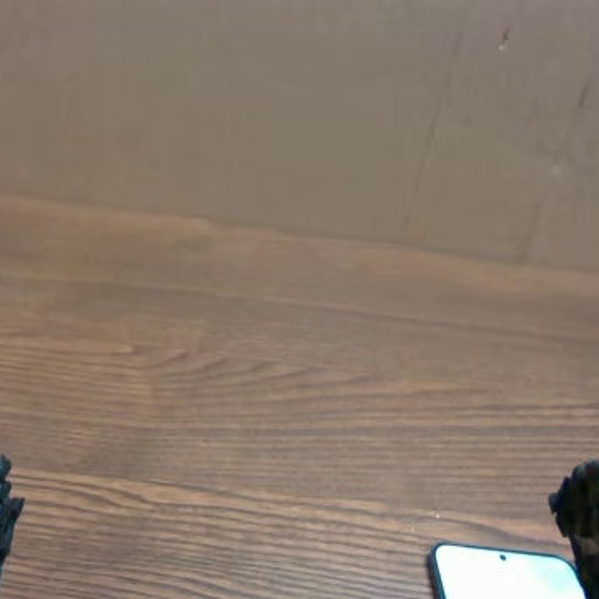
Pointing the fingers straight at the phone calls for a shift of 105 mm right and 171 mm down.
Along the tool axis, the phone sits beyond the tool tip by 112 mm.
